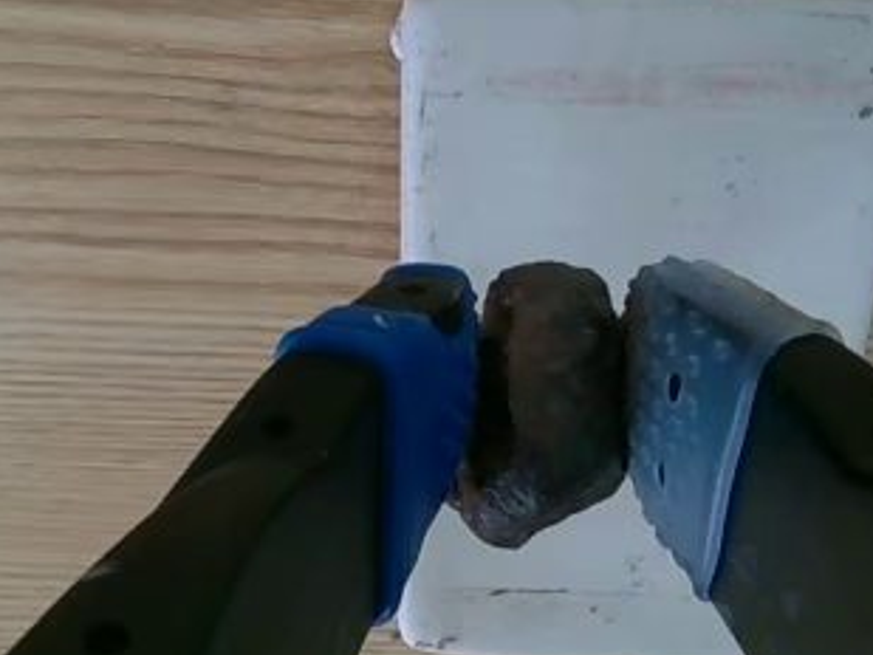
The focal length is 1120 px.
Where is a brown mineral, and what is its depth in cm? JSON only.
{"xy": [541, 405], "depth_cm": 13.2}
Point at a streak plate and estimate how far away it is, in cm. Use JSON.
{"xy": [662, 145], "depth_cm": 13.2}
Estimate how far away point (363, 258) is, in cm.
15.1
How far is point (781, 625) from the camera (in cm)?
11.3
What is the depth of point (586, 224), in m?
0.14
